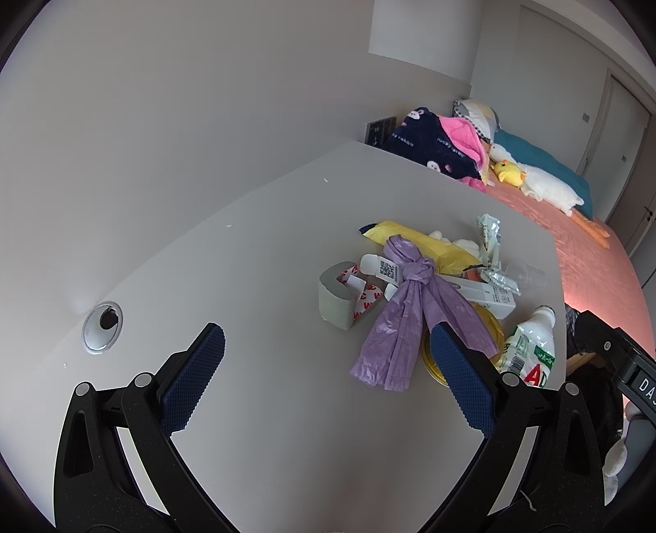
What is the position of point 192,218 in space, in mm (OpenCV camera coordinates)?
(-175, -54, 285)

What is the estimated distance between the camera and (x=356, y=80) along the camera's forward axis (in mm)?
417

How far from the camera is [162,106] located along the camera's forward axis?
0.570 ft

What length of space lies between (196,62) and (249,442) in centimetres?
34.8

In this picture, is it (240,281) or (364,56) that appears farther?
(364,56)

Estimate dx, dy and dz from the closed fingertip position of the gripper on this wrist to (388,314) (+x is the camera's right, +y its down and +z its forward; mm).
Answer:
(49, 9, 71)

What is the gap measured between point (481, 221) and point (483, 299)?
0.367 feet

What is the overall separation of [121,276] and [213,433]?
0.206 metres

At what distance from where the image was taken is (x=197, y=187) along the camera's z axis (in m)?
0.270

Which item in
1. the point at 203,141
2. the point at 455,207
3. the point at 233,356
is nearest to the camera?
the point at 233,356

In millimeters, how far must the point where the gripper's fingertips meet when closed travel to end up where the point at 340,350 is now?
88

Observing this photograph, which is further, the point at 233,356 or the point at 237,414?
the point at 233,356

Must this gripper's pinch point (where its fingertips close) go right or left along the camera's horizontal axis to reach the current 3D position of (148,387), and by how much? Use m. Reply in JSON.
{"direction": "left", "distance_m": 0.059}

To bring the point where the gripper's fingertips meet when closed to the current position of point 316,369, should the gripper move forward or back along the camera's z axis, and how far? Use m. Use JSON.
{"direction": "forward", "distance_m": 0.063}

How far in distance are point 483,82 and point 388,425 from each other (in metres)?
3.095

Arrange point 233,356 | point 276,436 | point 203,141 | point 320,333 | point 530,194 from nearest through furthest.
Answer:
point 276,436 → point 233,356 → point 320,333 → point 203,141 → point 530,194

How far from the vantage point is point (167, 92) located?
168mm

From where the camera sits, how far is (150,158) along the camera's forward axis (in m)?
0.196

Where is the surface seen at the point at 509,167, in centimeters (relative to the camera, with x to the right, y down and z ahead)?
(108.2, -56.6, 116.5)

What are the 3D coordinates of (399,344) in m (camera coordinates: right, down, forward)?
(0.055, 0.066, 0.188)

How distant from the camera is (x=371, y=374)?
7.27 inches

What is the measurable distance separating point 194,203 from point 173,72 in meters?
0.164

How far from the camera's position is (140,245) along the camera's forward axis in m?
0.232

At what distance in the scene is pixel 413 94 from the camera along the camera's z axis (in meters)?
0.696

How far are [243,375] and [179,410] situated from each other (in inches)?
5.05

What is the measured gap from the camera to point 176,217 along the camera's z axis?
26.3 centimetres

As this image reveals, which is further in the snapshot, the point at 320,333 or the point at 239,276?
the point at 239,276
